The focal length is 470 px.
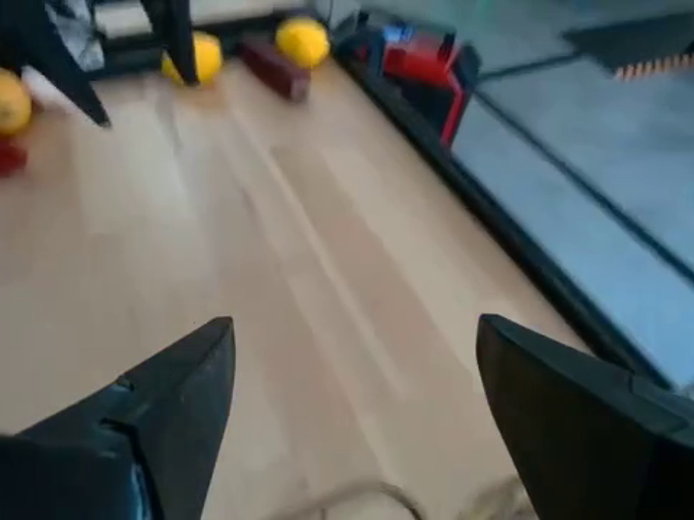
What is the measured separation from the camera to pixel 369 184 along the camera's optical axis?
47.3 cm

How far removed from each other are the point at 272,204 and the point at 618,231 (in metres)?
1.641

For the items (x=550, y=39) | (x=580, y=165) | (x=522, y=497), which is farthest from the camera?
(x=550, y=39)

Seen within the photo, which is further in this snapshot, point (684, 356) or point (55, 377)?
point (684, 356)

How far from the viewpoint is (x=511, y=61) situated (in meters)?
2.431

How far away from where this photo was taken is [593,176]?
6.262 feet

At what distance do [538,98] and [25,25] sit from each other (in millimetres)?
2341

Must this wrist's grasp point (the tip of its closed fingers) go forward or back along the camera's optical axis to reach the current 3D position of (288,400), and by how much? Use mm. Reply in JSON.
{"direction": "forward", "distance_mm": 217}

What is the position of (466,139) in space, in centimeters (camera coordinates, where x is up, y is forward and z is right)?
(49.8, 197.5, 48.5)

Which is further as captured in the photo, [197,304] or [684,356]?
[684,356]

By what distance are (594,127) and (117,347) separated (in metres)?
2.277

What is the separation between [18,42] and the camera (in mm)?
236

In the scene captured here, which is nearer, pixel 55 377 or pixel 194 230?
pixel 55 377

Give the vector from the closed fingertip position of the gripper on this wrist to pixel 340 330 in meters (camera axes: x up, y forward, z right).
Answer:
(-0.036, 0.256, -0.007)

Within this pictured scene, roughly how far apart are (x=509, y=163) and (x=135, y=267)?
5.801ft

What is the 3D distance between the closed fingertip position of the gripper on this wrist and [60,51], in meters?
0.251

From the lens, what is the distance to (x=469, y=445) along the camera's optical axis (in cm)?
32.3

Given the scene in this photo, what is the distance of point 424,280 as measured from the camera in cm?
40.6

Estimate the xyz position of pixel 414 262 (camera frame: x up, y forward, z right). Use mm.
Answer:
(-2, 417, 57)

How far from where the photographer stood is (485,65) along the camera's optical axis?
2.377 meters

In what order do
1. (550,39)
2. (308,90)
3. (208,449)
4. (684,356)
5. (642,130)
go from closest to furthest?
(208,449), (308,90), (684,356), (642,130), (550,39)

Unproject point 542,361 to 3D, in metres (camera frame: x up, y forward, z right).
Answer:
(-0.017, 0.083, 0.033)

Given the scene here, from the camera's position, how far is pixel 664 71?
2505 mm

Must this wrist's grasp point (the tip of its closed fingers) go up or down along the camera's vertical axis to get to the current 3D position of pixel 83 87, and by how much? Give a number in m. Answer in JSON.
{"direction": "up", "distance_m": 0.121}

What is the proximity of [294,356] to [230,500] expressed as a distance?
0.346 ft

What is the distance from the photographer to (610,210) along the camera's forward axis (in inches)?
70.75

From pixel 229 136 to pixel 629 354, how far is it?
41.6 centimetres
